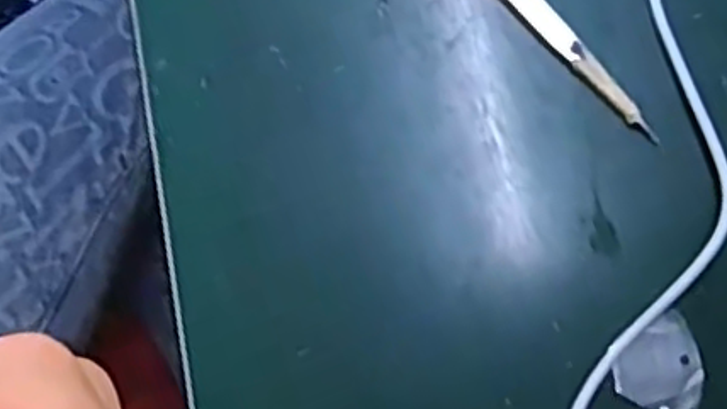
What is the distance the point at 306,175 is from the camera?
0.336m

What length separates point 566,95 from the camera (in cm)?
33.0

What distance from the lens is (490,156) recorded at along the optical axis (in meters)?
0.330

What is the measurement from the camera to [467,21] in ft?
1.112

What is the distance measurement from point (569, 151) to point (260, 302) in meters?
0.115

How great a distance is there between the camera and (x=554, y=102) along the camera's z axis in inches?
13.00

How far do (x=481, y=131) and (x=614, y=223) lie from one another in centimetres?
5.4

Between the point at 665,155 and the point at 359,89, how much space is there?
0.350 ft

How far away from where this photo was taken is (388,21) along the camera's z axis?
341 millimetres

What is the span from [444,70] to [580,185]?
0.202ft

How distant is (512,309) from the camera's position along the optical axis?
12.52 inches

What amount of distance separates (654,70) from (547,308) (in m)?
0.092

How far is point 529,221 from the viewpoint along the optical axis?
32.4 centimetres

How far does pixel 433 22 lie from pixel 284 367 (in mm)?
128

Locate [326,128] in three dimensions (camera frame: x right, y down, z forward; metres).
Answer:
(-0.012, -0.026, 0.339)

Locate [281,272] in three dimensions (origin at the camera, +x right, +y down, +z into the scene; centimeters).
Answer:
(-2.7, 2.2, 33.0)

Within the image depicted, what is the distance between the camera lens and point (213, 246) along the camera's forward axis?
33.2cm

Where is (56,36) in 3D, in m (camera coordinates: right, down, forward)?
(-0.177, -0.098, 0.589)
